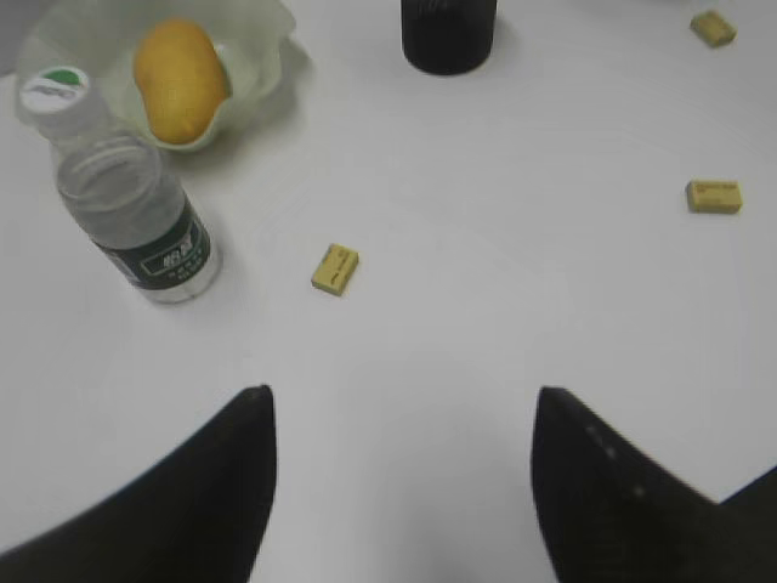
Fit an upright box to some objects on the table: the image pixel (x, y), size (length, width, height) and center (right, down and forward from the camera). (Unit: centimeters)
- clear plastic bottle: [117, 186]; [5.0, 4.2, 16.8]; [-14.3, -4.4, 34.0] cm

